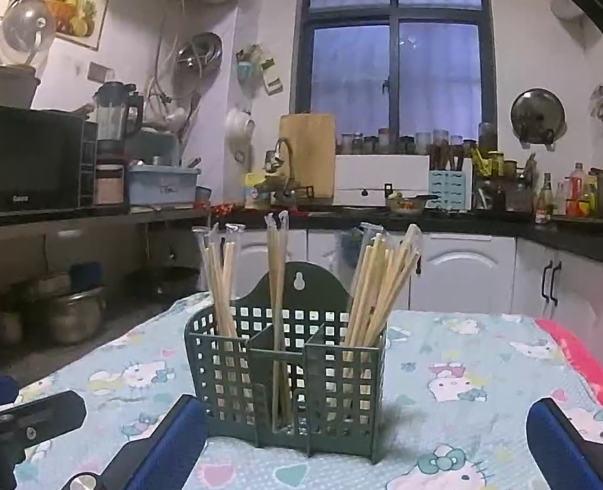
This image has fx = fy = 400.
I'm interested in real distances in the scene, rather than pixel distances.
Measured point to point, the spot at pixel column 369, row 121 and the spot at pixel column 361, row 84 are 0.24 m apart.
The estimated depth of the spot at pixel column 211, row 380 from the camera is 0.34 m.
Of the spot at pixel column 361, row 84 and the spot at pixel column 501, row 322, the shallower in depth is the spot at pixel column 501, row 322.
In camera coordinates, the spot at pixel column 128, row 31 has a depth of 1.51 m.
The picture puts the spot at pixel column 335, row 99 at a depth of 2.22 m.
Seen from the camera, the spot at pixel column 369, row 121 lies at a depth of 2.16 m.
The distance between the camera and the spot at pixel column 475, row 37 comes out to 1.95 m.
